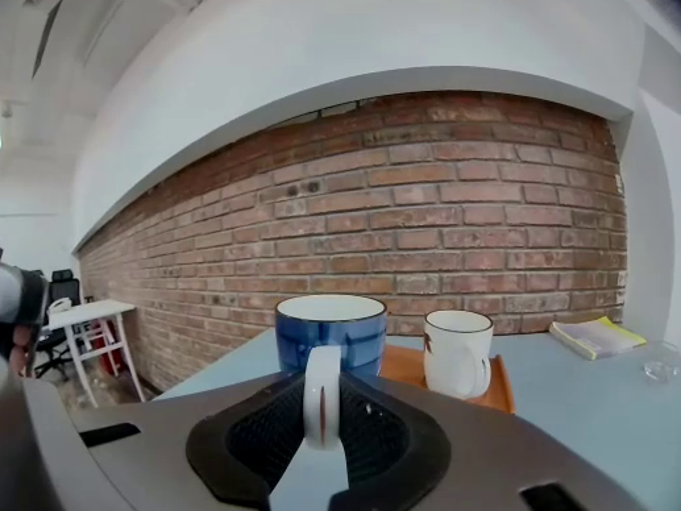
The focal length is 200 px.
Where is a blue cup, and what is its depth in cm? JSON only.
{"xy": [315, 324], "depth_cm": 11.1}
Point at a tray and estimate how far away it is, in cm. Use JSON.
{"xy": [402, 364], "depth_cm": 26.8}
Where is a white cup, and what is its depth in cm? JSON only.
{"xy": [320, 406], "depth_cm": 9.2}
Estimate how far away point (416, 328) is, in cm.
49.4
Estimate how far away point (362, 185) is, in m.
0.502
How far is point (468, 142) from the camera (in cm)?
38.5
